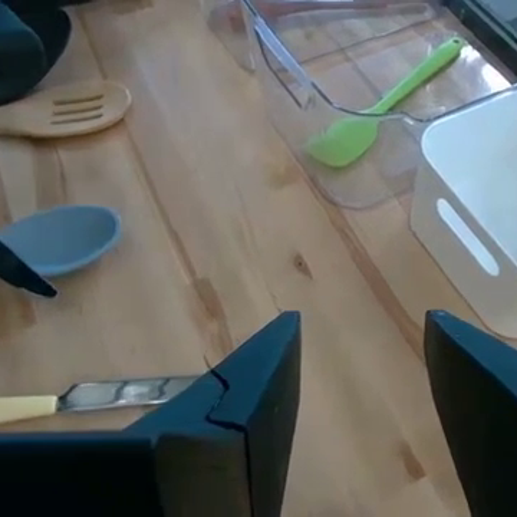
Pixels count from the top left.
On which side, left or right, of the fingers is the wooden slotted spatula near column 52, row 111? left
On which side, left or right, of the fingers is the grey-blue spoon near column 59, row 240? left
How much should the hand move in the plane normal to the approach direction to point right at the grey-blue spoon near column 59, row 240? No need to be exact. left by 7 inches and down by 2 inches
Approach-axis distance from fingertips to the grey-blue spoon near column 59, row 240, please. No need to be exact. 8 inches
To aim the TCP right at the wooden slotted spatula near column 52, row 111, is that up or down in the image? up
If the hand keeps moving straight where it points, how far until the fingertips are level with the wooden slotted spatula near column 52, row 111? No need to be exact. 12 inches
